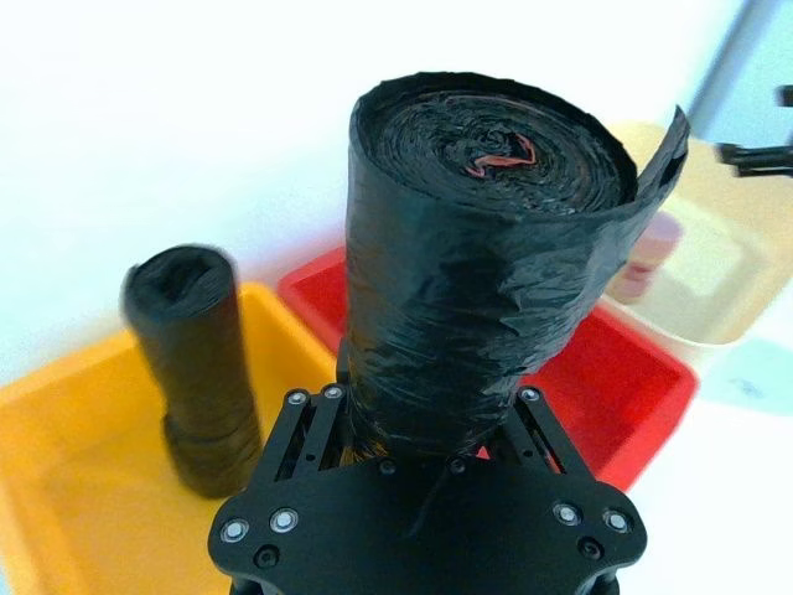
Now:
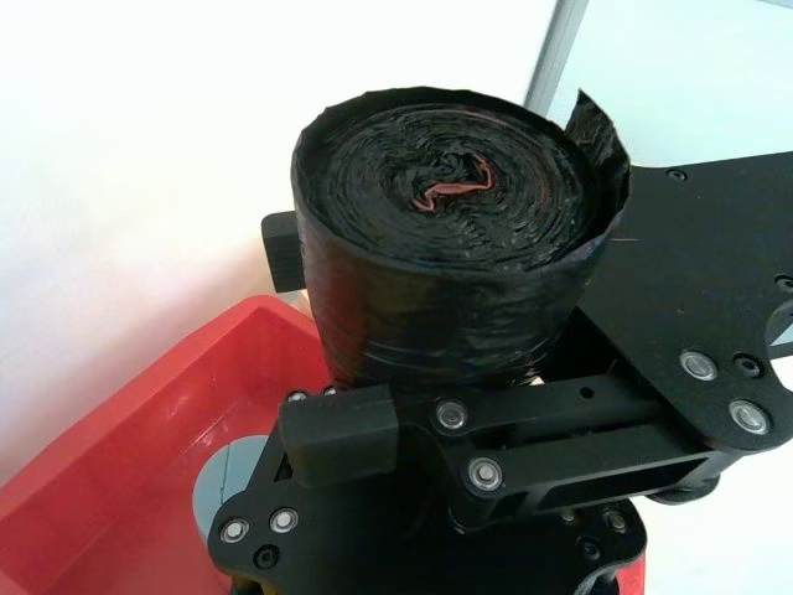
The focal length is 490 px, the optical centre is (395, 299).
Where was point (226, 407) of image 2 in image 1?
hidden
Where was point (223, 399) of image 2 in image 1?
hidden
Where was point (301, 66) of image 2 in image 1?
[500, 64]
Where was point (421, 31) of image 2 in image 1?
[591, 47]
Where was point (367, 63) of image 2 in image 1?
[545, 67]
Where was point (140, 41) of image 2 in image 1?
[419, 39]
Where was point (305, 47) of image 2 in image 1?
[505, 51]
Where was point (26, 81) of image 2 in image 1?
[369, 55]
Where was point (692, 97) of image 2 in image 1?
out of view
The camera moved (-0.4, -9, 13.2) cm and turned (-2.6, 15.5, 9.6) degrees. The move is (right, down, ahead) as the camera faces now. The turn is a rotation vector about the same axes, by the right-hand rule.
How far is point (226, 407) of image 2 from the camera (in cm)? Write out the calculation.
Match in image 1: hidden, so can't triangulate
Depth by eye ≈ 29.9 cm
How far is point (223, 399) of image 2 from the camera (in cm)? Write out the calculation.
Match in image 1: hidden, so can't triangulate
Depth by eye ≈ 29.4 cm
